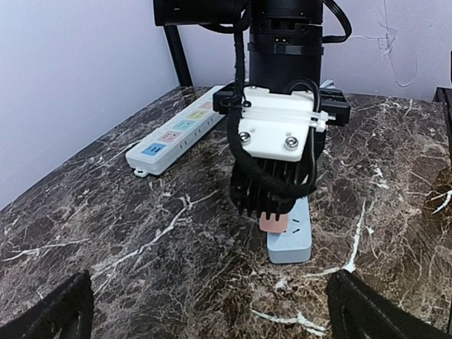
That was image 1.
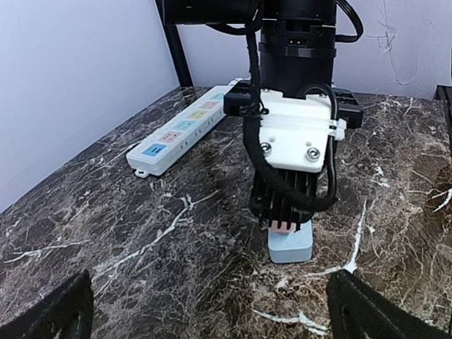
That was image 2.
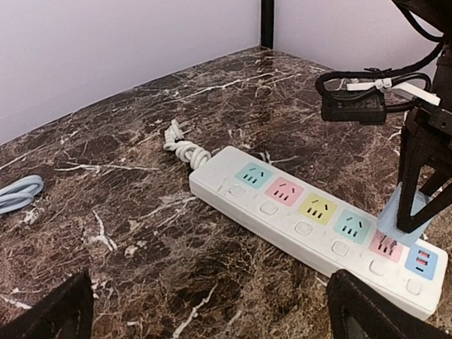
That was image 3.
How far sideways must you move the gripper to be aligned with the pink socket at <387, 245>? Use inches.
Just about 6.7 inches right.

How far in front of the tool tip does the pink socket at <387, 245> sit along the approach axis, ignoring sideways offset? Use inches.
Looks like 4.0 inches.

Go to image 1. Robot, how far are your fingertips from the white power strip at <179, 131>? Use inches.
I'd put it at 16.7 inches.

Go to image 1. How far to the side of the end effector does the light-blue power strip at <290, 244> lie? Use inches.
Looks like 3.0 inches right.

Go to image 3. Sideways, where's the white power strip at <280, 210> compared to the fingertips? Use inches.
Maybe 2.8 inches right.

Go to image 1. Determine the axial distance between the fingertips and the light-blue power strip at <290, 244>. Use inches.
The light-blue power strip at <290, 244> is 5.0 inches ahead.

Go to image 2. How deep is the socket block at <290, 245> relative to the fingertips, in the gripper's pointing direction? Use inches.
Something like 4.9 inches.

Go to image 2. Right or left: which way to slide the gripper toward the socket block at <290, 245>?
Hmm, right.

